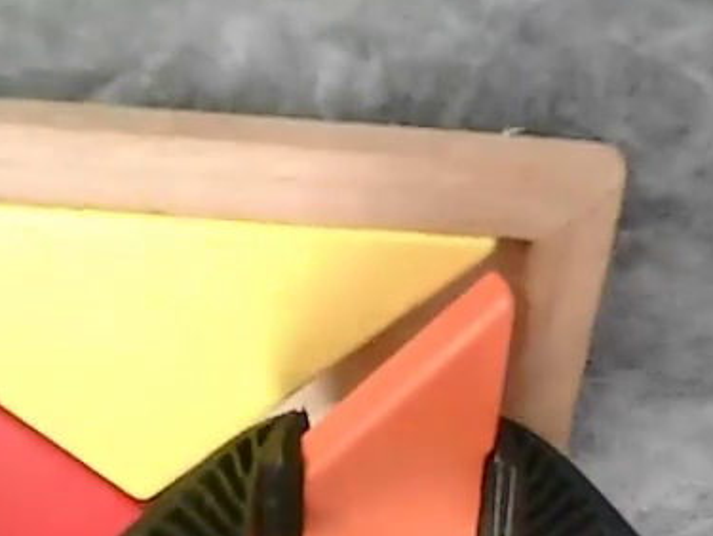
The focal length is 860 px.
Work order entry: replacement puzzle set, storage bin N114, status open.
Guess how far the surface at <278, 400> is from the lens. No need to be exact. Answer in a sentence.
The distance between the lens and the surface at <278, 400> is 13 cm.
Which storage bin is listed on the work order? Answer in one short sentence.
The storage bin listed is N114.
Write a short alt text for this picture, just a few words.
Gripper with colourful shapes in a wooden frame
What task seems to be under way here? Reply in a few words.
Fitting a puzzle piece into a frame
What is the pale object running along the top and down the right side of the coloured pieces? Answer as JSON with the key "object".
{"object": "wooden frame"}
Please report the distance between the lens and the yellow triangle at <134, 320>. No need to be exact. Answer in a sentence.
The yellow triangle at <134, 320> has a depth from the camera of 13 cm.
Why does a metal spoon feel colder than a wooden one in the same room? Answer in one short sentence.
Metal conducts heat away from your hand faster than wood does.
